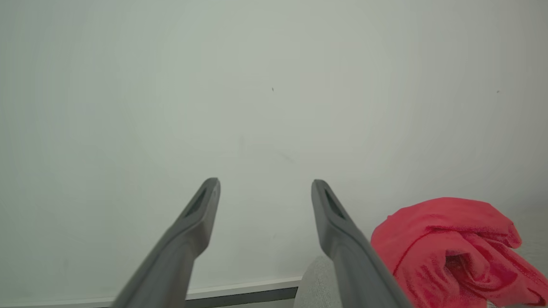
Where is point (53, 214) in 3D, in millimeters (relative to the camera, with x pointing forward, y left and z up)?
(548, 559, -153)

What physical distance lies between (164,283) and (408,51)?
2.023ft

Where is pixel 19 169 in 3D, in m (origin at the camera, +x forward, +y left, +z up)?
(0.516, 0.610, -0.035)

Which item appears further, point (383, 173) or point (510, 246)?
point (383, 173)

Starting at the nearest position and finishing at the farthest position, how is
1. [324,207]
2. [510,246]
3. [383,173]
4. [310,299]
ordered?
[324,207]
[510,246]
[310,299]
[383,173]

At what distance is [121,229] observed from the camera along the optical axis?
0.57m

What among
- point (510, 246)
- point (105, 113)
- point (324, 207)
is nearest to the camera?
point (324, 207)

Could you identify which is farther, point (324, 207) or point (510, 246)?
point (510, 246)

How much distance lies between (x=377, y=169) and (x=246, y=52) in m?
0.41

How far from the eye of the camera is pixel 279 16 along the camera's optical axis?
1.602 feet

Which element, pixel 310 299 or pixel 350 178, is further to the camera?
pixel 350 178

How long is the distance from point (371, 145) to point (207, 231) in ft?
1.81

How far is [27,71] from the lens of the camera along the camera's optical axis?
0.47 metres

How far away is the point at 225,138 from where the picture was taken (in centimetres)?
54.0

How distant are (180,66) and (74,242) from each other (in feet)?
1.76

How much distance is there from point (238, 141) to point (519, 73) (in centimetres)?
67.9

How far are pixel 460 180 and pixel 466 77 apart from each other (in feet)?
0.85

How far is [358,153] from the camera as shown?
572 millimetres

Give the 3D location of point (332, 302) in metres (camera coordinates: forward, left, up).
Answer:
(0.284, -0.075, -0.190)

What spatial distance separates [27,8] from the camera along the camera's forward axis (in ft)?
1.45

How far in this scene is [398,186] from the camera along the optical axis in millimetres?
603

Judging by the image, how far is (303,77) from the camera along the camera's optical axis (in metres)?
0.52

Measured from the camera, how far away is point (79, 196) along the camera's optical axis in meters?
0.54
